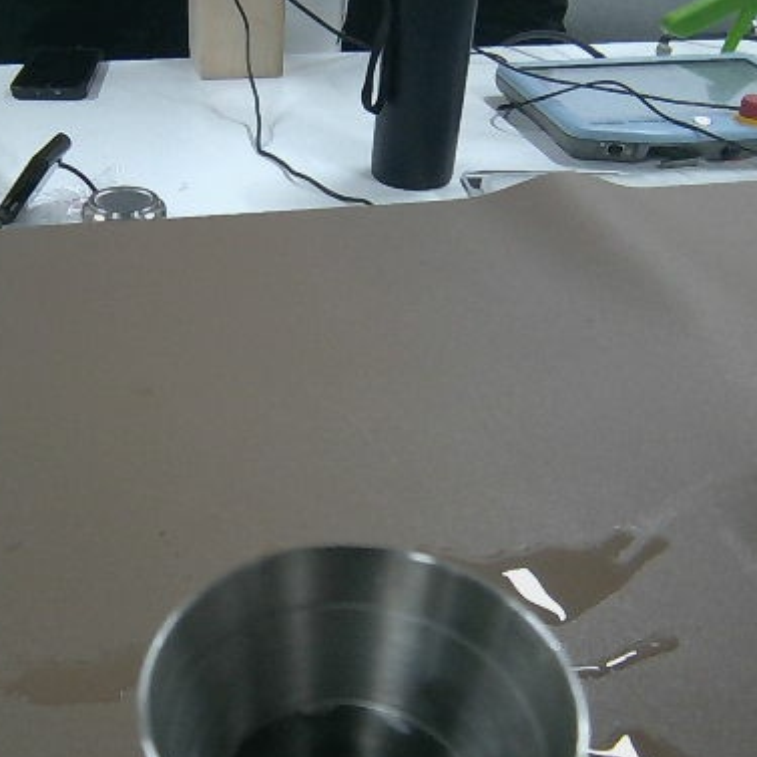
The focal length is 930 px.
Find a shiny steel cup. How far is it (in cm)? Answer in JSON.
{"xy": [364, 723], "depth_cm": 19.6}
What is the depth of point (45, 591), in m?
0.269
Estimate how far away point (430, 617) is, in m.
0.191
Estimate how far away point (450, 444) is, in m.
0.329
